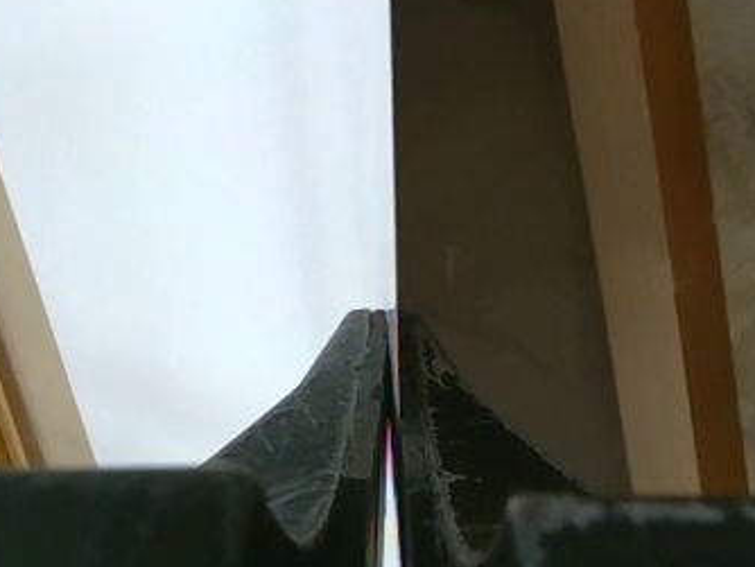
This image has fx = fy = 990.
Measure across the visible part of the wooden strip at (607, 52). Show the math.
Actual span ~ 2.2 cm
Edge pixels: (563, 59), (691, 40)
Span in pixels = sqrt((691 - 563)**2 + (59 - 40)**2) = 129 px
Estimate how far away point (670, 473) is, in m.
0.195
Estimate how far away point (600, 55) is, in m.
0.167
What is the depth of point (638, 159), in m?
0.168
